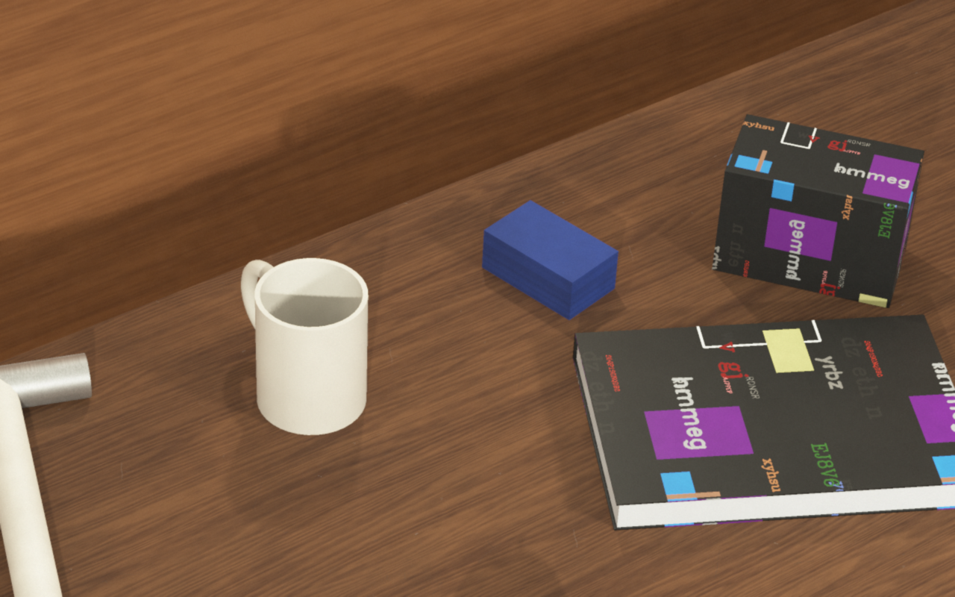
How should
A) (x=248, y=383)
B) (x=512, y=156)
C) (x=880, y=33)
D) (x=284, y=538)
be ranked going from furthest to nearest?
(x=512, y=156), (x=880, y=33), (x=248, y=383), (x=284, y=538)

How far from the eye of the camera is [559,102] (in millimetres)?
2103

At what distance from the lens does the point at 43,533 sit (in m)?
1.388

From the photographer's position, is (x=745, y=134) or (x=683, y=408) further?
(x=745, y=134)

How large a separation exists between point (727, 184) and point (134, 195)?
50.7 cm

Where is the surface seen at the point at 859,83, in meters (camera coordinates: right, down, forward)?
(0.274, -0.154, 1.796)

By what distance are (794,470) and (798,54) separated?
46.4cm

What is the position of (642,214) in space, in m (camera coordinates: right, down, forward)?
(0.109, -0.056, 1.667)

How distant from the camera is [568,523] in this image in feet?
4.726

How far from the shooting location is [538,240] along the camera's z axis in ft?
5.222

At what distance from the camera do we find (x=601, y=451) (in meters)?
1.477

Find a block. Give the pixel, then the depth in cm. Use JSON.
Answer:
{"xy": [550, 260], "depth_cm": 157.7}

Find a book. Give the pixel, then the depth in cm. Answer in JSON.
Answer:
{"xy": [769, 420], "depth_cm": 148.4}

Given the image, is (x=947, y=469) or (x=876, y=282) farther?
(x=876, y=282)

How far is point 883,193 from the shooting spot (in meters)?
1.560

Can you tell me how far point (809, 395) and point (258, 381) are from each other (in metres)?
0.330

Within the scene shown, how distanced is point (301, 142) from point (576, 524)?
597 mm

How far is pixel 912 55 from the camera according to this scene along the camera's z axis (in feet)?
5.992

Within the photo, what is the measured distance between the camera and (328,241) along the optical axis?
163.2cm
